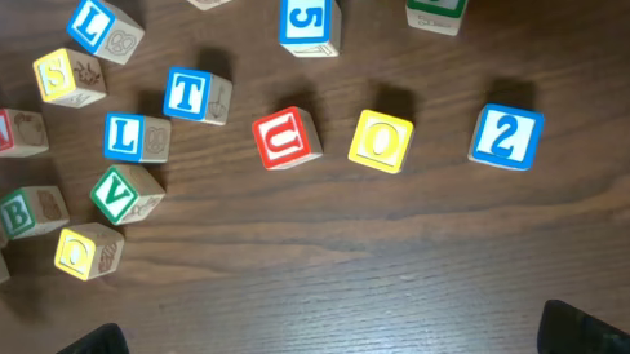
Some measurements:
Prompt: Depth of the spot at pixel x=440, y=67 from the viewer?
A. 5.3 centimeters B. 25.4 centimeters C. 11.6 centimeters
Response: B

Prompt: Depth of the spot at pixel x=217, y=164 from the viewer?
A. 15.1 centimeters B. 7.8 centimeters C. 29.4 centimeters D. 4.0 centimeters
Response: C

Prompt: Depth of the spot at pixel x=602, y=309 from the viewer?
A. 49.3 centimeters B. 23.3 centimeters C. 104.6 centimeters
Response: B

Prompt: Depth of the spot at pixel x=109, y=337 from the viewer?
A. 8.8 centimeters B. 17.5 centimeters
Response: A

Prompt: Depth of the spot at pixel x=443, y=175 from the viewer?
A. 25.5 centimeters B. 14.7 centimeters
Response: A

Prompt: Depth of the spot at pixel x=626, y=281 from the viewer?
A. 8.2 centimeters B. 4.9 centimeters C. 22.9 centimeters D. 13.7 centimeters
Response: C

